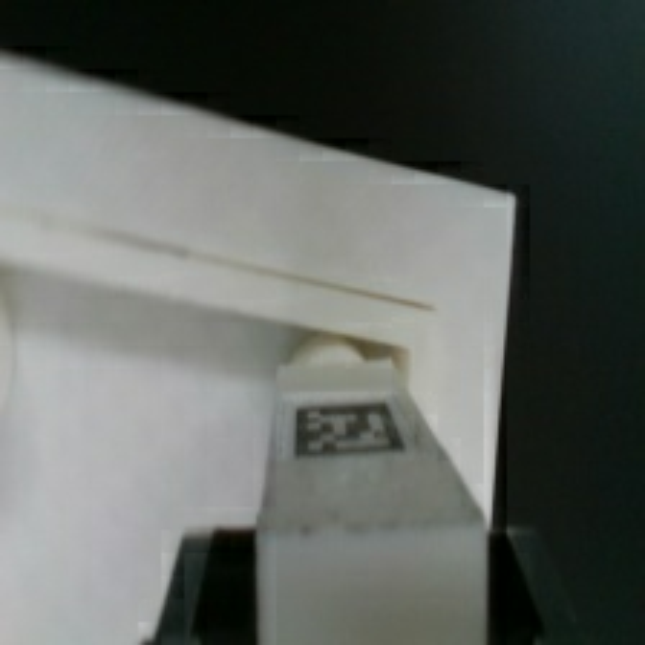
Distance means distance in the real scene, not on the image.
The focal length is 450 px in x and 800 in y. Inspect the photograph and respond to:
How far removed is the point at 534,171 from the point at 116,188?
12.9cm

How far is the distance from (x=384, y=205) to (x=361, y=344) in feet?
0.07

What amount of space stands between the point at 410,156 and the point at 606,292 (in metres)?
0.07

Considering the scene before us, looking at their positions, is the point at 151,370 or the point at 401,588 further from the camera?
the point at 151,370

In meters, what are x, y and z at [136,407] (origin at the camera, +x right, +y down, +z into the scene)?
(-0.061, 0.016, 0.147)

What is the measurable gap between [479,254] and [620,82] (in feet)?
0.24

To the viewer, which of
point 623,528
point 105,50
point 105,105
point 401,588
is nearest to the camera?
point 401,588

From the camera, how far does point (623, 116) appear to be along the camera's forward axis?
6.09 inches

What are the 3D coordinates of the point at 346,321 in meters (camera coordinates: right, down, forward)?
(0.005, 0.001, 0.123)

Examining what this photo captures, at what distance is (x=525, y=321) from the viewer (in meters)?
0.16

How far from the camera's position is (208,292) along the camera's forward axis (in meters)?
0.12

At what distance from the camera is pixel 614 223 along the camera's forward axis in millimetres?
157

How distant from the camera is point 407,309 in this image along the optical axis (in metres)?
0.12

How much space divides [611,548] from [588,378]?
0.04 m

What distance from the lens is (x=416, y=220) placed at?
123 mm

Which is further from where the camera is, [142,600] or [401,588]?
[142,600]

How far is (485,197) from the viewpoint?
0.407ft

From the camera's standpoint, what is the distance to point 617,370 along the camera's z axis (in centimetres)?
16.0

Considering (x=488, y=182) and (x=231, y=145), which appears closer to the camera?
(x=231, y=145)

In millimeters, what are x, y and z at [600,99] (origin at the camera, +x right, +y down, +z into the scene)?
(92, -41, 154)

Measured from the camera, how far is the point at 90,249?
0.386 ft

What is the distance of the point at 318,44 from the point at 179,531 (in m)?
0.10

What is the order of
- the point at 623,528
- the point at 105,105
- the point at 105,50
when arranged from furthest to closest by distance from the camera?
the point at 623,528 > the point at 105,50 > the point at 105,105
